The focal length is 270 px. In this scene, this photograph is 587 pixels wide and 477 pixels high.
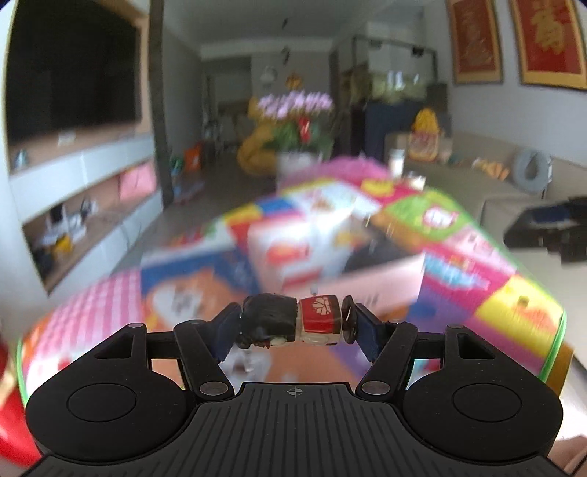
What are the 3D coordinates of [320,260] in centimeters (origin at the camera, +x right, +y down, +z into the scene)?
(3.7, 2.5, 38.1)

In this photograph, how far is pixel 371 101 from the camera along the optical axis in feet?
7.192

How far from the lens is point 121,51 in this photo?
140.9 centimetres

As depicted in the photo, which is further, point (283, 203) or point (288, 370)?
point (283, 203)

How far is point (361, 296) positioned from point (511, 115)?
2290 mm

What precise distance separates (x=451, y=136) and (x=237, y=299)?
2617 mm

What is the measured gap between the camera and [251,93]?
5045 millimetres

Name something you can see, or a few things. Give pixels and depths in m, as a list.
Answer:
- flower pot [297, 128]: 1.348 m
- colourful patchwork cover [477, 257]: 0.477 m
- white-red carton [294, 253]: 0.380 m

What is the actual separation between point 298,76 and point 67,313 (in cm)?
575.4

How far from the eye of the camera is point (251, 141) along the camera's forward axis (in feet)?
6.715

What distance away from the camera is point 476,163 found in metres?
1.650

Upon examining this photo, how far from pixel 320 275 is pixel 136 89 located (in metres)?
2.382

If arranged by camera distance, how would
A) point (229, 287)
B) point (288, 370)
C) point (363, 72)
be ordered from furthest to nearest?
point (363, 72) > point (229, 287) > point (288, 370)

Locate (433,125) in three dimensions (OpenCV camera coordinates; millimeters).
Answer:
(1266, -1060, 2109)

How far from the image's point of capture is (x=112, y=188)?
1831 mm

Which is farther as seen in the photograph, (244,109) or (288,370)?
(244,109)

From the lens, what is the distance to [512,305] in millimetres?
311

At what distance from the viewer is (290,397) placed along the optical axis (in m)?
0.057
